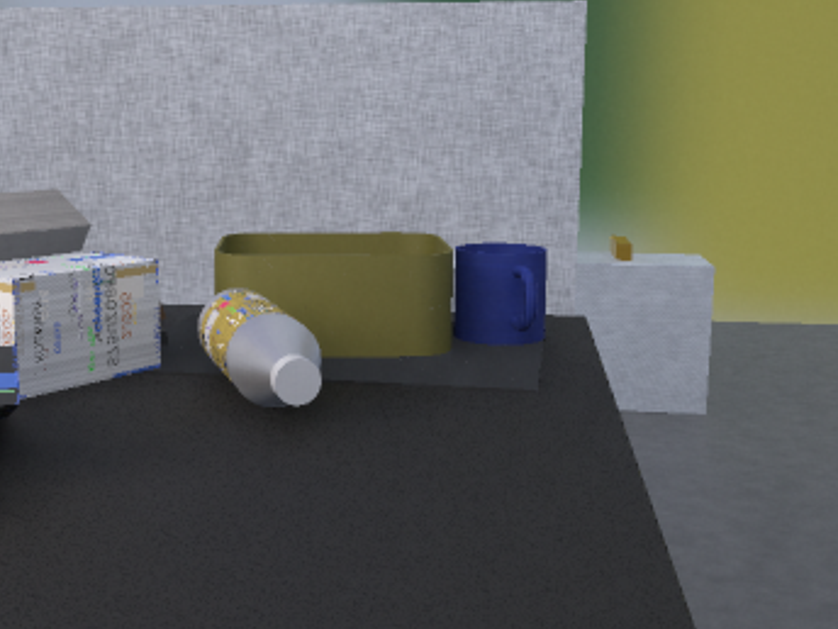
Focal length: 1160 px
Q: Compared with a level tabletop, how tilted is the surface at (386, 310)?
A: 90°
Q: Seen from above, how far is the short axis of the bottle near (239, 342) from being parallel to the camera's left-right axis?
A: 21°
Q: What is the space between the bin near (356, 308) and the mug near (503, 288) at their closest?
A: 0.3 inches
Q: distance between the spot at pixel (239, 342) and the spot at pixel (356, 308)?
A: 7.4 inches
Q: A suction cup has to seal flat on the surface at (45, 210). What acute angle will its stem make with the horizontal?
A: 58°
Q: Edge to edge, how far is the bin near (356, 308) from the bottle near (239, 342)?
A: 1.0 inches
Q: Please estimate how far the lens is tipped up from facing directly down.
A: 80°
